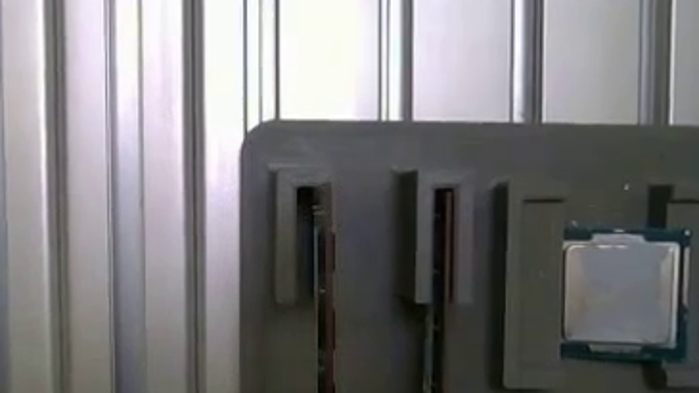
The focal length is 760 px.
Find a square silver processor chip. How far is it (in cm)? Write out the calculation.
Position in the image: (623, 303)
Opposite edges: (563, 293), (682, 293)
Apparent size = 682 - 563 = 119 px
Actual size ≈ 3.2 cm
Depth = focal length · actual size / apparent size = 760 · 3.2 / 119 = 20.4 cm
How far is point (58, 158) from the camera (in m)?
0.219
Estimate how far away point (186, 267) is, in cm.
22.1
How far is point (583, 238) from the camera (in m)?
0.213
